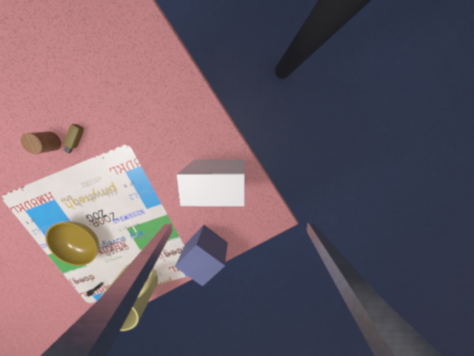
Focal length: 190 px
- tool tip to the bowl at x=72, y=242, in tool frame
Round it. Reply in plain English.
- 0.32 meters left, 0.17 meters down and 0.20 meters forward, gripper frame.
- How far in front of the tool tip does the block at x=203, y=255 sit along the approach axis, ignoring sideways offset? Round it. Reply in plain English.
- 0.14 meters from the fingertips.
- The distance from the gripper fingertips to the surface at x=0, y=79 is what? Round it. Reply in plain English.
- roughly 0.43 meters
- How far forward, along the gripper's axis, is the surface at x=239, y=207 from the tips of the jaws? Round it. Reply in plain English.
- About 0.19 meters.
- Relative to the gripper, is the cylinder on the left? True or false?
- true
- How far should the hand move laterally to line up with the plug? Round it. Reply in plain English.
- Approximately 0.26 meters left.
